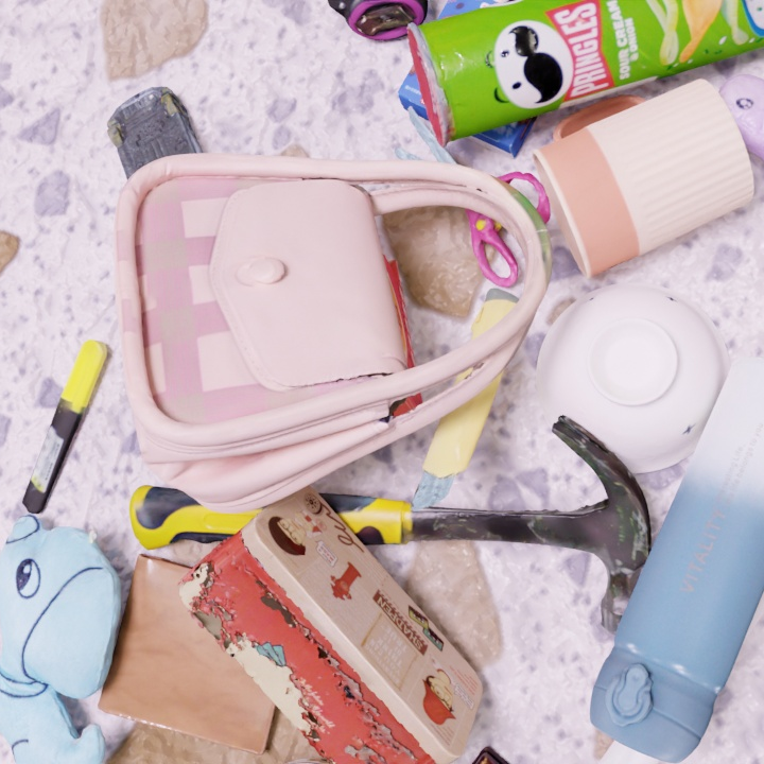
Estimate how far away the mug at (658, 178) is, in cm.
58.3
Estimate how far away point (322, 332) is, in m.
0.487
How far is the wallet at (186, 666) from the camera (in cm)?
61.4
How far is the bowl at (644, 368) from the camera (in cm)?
56.8
